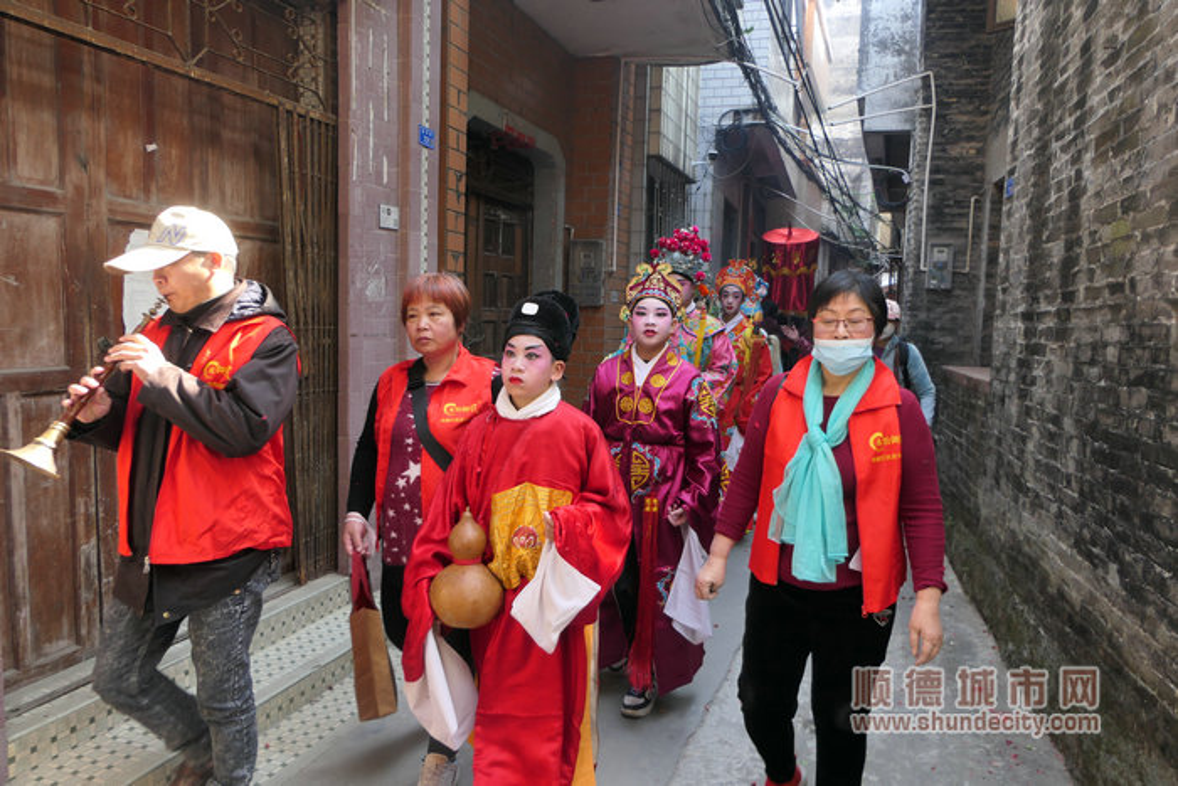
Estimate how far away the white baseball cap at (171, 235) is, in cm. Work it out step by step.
Opposite edges: (103, 265), (238, 248)
True size ~ 30.9 cm
Apparent size = sqrt((238 - 103)**2 + (265 - 248)**2) = 136 px
Focal length ~ 790 px
Distance from the camera = focal length * true size / apparent size = 790 * 30.9 / 136 = 179.5 cm
